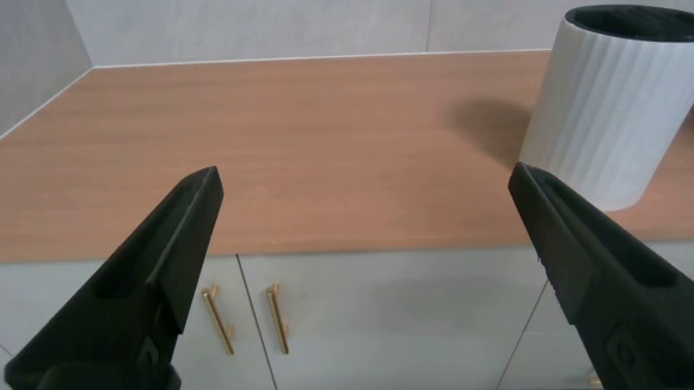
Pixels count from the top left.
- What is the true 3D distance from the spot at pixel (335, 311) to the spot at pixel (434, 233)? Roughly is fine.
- 20 cm
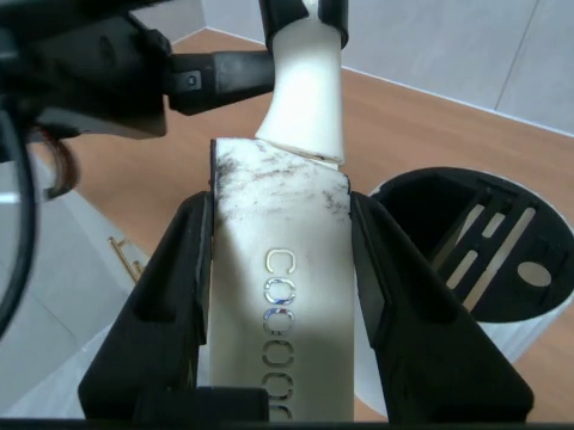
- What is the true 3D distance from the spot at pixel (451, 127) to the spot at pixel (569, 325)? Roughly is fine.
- 39 cm
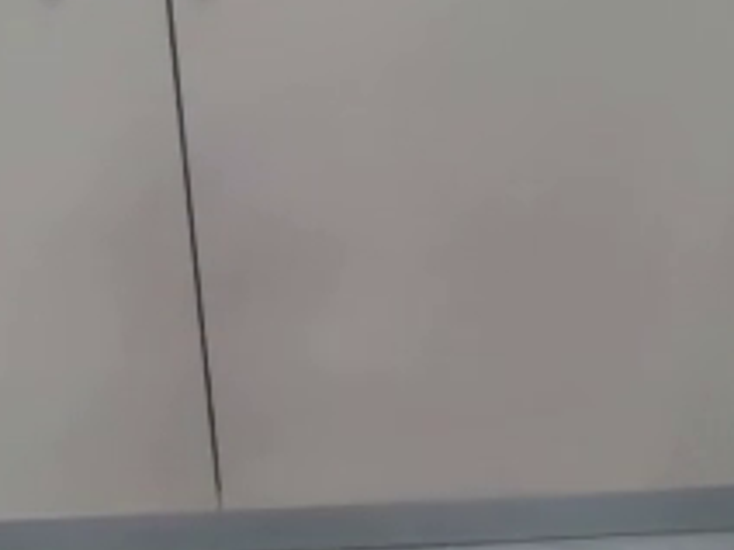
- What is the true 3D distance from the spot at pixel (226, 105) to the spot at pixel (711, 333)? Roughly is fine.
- 38 cm
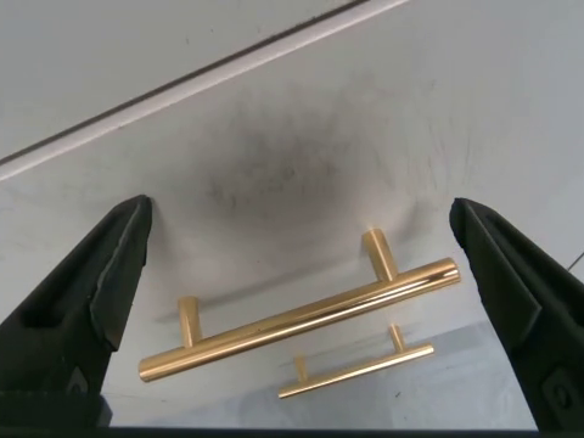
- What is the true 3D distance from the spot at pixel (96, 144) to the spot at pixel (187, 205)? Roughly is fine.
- 4 cm
